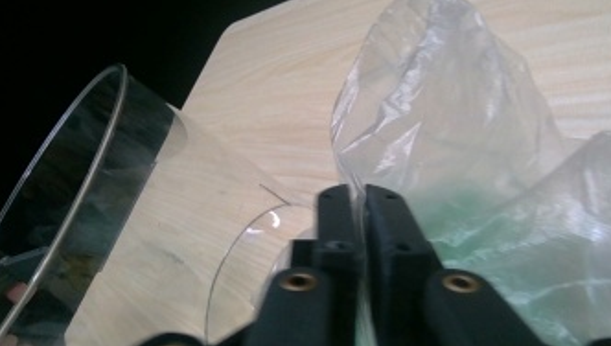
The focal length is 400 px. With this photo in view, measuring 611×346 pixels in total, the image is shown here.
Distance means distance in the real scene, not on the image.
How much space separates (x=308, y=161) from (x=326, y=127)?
3.2 centimetres

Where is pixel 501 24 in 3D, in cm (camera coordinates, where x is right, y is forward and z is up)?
(12.6, 25.6, 9.5)

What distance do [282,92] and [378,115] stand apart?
0.260 metres

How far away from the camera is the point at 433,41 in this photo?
0.558ft

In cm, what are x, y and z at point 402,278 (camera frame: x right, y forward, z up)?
(1.8, 7.4, -2.0)

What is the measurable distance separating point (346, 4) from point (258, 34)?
15.7 cm

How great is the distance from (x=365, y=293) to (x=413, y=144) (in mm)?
92

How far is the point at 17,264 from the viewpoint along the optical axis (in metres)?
0.246

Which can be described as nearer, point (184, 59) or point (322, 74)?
point (322, 74)

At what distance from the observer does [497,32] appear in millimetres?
256

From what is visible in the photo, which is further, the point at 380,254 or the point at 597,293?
the point at 597,293

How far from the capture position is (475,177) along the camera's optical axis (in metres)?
0.177

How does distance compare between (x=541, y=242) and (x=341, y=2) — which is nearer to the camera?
(x=541, y=242)

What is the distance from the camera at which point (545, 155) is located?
0.623 ft

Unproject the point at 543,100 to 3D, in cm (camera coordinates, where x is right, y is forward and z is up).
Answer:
(12.6, 20.9, 3.8)

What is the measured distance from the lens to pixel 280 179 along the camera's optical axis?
34.6 cm

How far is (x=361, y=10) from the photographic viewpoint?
0.379 m

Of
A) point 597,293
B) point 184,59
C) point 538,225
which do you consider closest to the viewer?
point 597,293

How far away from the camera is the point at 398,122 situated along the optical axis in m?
0.160

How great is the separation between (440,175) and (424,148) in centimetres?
1.5

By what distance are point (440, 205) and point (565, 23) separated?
0.476ft

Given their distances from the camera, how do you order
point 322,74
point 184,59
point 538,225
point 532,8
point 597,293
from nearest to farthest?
point 597,293
point 538,225
point 532,8
point 322,74
point 184,59

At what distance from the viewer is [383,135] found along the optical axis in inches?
6.21
